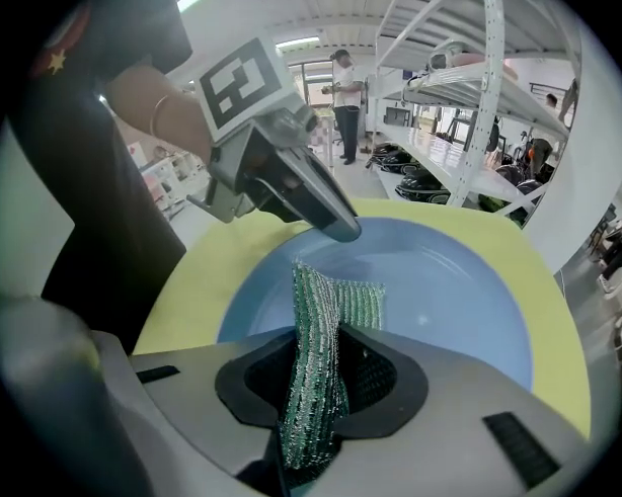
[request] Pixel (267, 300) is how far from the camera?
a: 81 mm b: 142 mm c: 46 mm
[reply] b
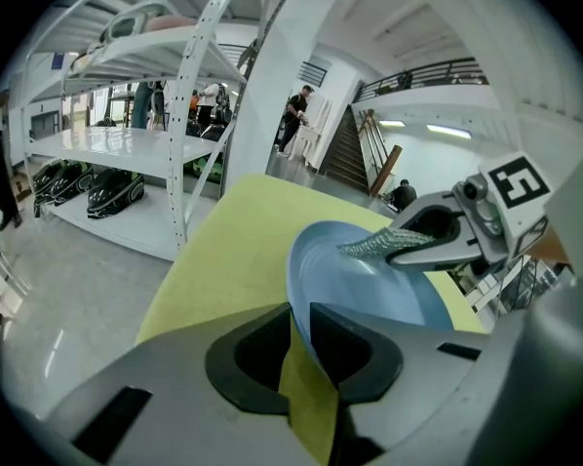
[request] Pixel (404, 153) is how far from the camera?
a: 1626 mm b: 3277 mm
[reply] b
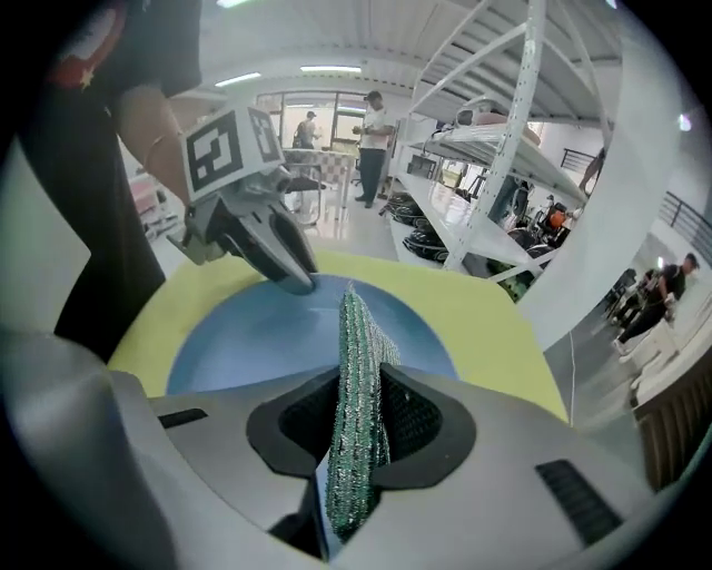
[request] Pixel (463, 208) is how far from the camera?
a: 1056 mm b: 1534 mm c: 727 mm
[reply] a
